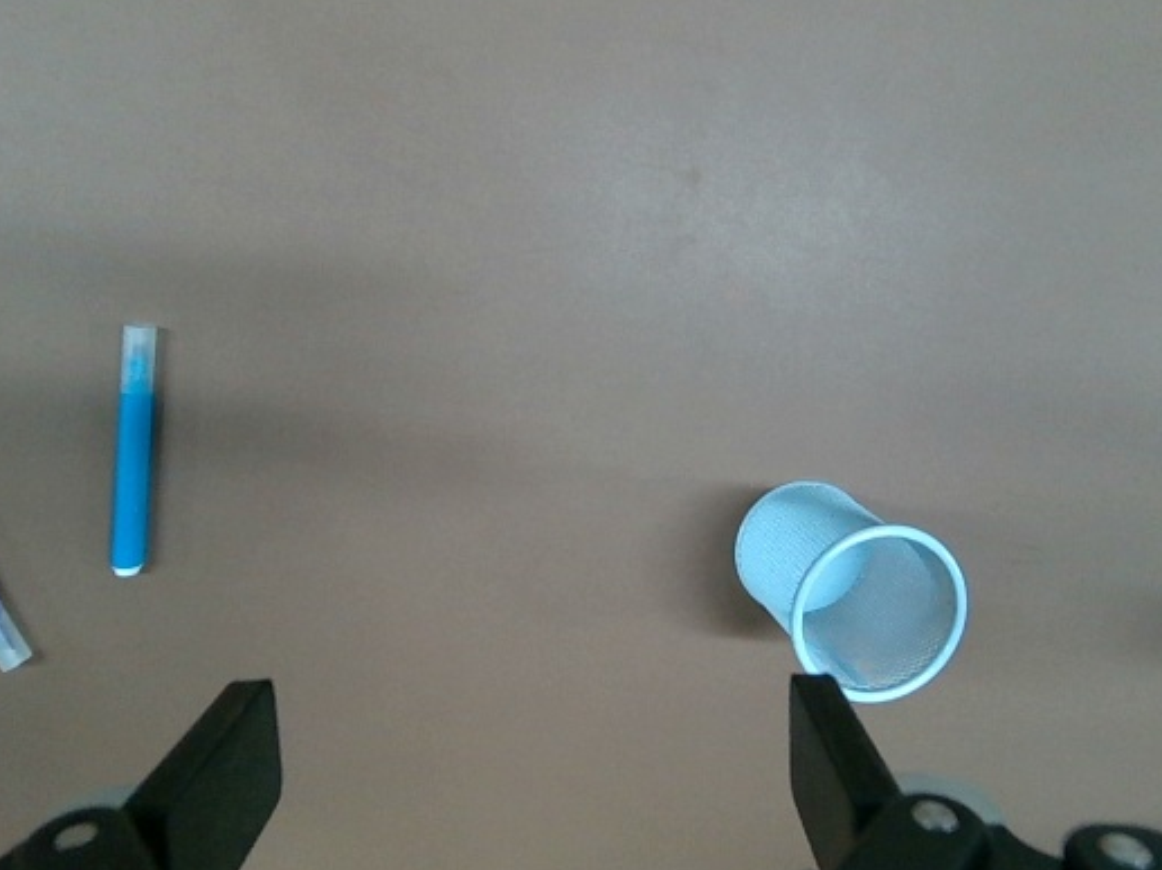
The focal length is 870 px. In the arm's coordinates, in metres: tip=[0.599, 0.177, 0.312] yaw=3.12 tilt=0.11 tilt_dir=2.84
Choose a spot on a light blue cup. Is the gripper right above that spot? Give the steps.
Light blue cup: at (857, 585)
Spot straight below the gripper: (504, 400)
Error right in the image: about 0.204 m
Error up in the image: about -0.116 m
Image right, in the arm's axes = (cos(yaw), sin(yaw)) = (cos(3.12), sin(3.12)) = (-1.000, 0.022)
Image up, in the arm's axes = (-sin(yaw), cos(yaw)) = (-0.022, -1.000)
Move = error right * image right + error up * image up = 0.204 * (-1.000, 0.022) + (-0.116) * (-0.022, -1.000) = (-0.201, 0.120) m
Target = tip + move = (0.599, 0.177) + (-0.201, 0.120) = (0.398, 0.297) m
Length of the move = sqrt((-0.201)^2 + 0.120^2) = 0.234 m
Lined up (within 0.02 m)? 0.234 >= 0.02, so no
